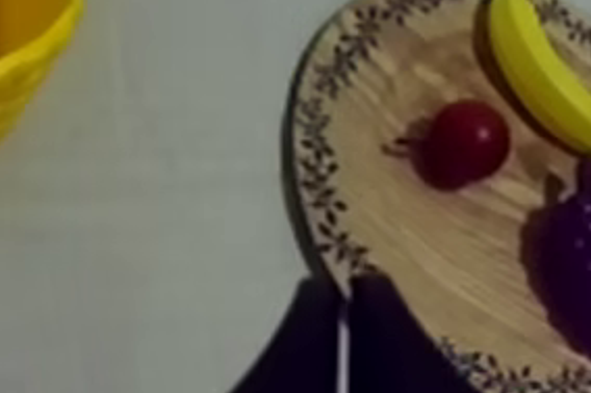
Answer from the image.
[request] If a vertical line is drawn on the image halfway between the small red fruit located at (463,152) and the banana located at (569,111), is the banana located at (569,111) to its left or right?
[reply] right
[request] If the banana located at (569,111) is struck on the side facing away from the small red fruit located at (463,152), which way does it get knocked from the camera's view, left or right?
[reply] left
